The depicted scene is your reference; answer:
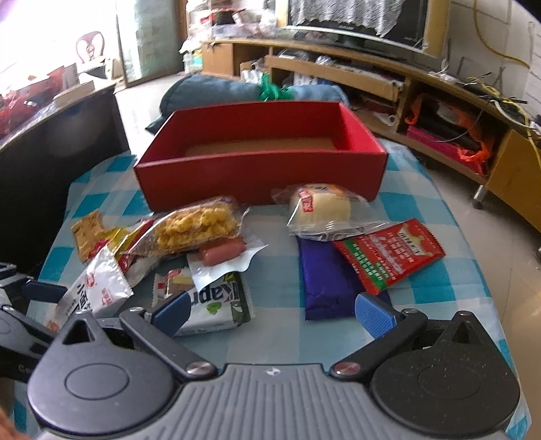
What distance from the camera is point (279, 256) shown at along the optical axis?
0.796 ft

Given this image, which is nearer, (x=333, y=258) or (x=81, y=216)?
(x=333, y=258)

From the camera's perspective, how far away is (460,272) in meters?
0.227

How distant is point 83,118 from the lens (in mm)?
314

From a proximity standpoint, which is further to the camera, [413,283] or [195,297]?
[413,283]

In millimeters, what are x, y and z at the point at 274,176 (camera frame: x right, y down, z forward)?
(1, -63, 265)

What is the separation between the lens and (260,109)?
373 millimetres

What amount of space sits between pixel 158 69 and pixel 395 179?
288.8cm

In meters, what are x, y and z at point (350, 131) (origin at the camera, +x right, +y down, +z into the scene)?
(0.116, -0.155, 0.342)

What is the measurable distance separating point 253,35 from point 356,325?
158.3cm

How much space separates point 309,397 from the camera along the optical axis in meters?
0.046

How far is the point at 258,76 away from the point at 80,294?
4.496ft

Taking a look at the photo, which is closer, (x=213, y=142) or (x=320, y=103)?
(x=320, y=103)

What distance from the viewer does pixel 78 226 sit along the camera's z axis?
0.269 meters

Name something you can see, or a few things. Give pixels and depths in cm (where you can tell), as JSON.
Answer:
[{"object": "sausage", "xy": [223, 252], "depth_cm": 20.5}, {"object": "dark cabinet", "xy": [51, 162]}, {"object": "empty red box", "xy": [260, 152], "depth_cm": 24.4}, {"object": "white spicy-strip packet", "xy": [95, 291], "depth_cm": 16.8}, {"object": "purple bar", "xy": [328, 281], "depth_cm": 21.0}, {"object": "TV stand", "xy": [440, 112], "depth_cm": 69.4}]

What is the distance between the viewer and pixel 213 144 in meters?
0.400

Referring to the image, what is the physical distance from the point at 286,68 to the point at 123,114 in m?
1.193

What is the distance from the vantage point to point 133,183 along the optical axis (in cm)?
33.5
